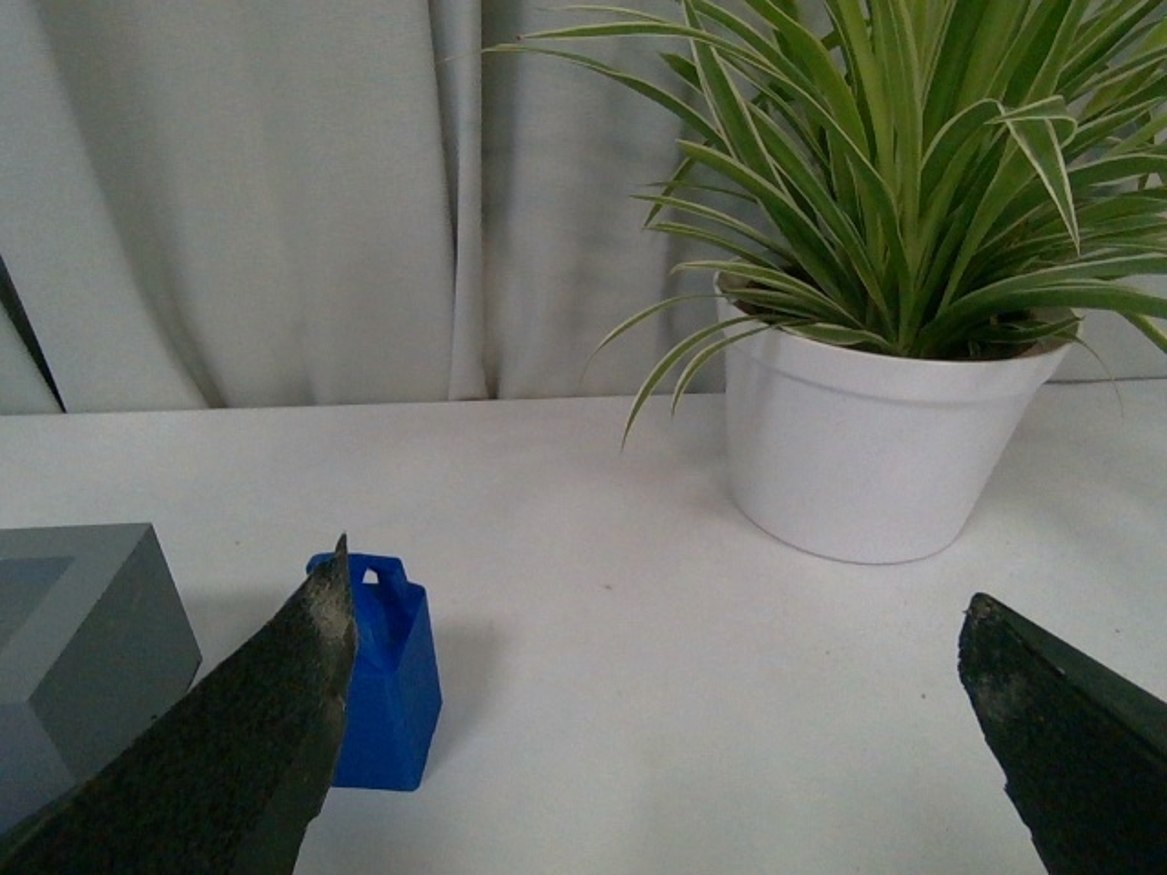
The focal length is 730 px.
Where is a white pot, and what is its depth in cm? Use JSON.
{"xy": [874, 432], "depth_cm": 34.7}
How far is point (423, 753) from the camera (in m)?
0.29
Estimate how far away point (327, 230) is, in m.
0.48
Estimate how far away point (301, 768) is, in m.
0.08
